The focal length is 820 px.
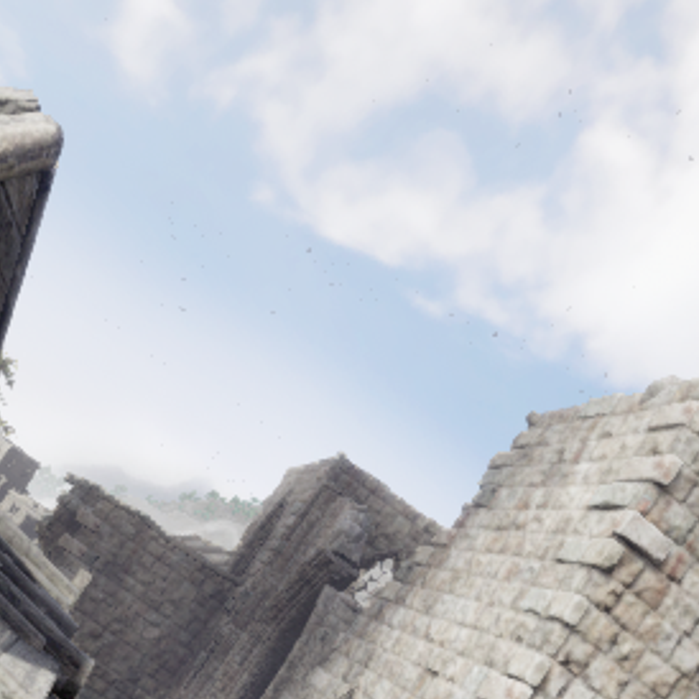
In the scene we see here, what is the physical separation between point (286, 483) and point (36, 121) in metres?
21.7

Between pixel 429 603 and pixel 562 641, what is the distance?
3.50m

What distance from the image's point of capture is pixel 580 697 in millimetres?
9948

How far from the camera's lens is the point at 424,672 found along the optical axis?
1175 cm

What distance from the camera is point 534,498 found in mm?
12954

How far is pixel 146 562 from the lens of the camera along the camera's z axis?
72.8 feet

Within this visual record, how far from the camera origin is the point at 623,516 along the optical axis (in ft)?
34.8

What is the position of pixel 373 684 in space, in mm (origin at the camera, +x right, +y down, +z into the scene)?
(427, 5434, 12717)

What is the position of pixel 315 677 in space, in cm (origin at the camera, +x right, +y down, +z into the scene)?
(-60, 621, 1474)

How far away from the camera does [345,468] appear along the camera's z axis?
23.2 m

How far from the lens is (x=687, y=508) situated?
1085cm

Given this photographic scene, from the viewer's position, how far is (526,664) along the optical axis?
9.87 meters

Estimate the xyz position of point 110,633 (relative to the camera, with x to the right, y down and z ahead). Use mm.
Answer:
(-6711, 8032, 21430)

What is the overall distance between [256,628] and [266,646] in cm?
53

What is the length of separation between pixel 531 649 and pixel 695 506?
2690 millimetres

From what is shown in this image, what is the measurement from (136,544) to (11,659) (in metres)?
18.0

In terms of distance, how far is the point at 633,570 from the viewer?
34.4 ft
